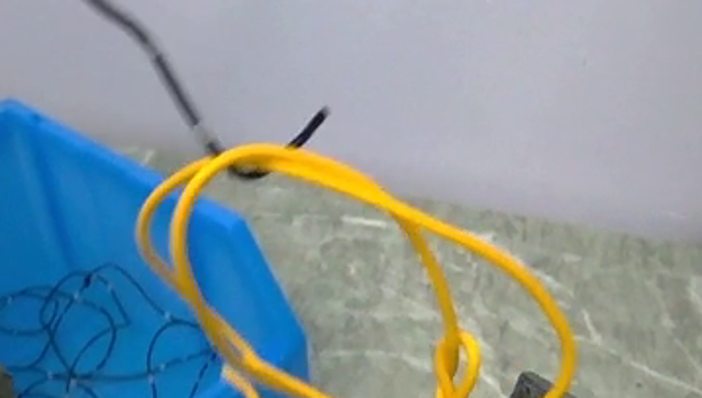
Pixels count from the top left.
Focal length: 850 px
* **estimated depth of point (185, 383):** 0.455 m
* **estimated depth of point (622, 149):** 0.579 m
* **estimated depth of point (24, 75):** 0.726 m
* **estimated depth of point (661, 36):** 0.530 m
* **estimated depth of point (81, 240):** 0.509 m
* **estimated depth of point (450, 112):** 0.606 m
